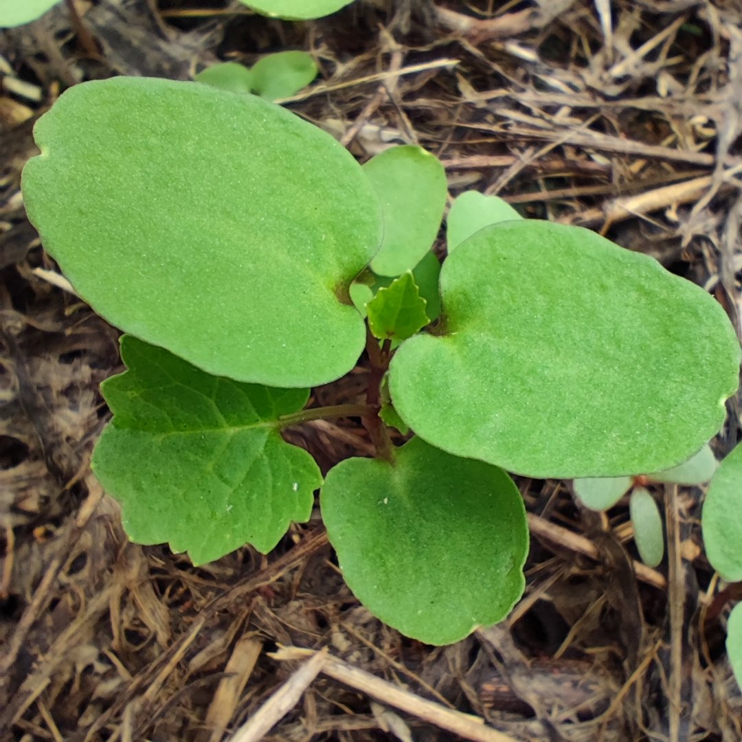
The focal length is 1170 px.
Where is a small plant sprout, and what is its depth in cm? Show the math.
Position in the image: (644, 499)
Edges: (589, 508), (715, 470)
Size in pixels = √((715 − 589)² + (508 − 470)²) = 132 px
Real size ≈ 1.6 cm
Distance from the camera = focal length × real size / size in pixels = 1170 × 1.6 / 132 = 14.2 cm
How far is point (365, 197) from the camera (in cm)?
12.7
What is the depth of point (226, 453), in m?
0.13
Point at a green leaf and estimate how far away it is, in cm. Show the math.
Position in the image: (207, 225)
Edges: (40, 121), (364, 330)
Size in pixels = √((364 − 40)² + (330 − 121)²) = 386 px
Real size ≈ 4.0 cm
Distance from the camera = focal length × real size / size in pixels = 1170 × 4.0 / 386 = 12.1 cm
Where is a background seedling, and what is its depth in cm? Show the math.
Position in the image: (263, 75)
Edges: (195, 80), (317, 71)
Size in pixels = √((317 − 195)² + (80 − 71)²) = 122 px
Real size ≈ 1.7 cm
Distance from the camera = focal length × real size / size in pixels = 1170 × 1.7 / 122 = 16.3 cm
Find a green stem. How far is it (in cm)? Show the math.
Position in the image: (376, 398)
Edges: (367, 328), (380, 457)
Size in pixels = √((380 − 367)² + (457 − 328)²) = 130 px
Real size ≈ 1.5 cm
Distance from the camera = focal length × real size / size in pixels = 1170 × 1.5 / 130 = 13.5 cm
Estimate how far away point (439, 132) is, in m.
0.17
